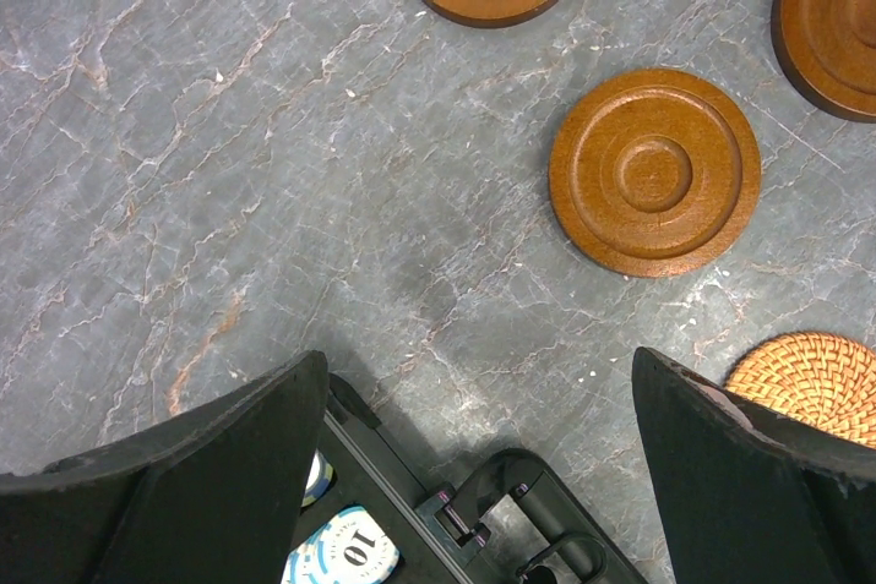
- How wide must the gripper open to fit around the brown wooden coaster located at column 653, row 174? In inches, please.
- 4.3 inches
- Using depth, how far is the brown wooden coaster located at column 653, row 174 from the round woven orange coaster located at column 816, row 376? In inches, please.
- 5.4 inches
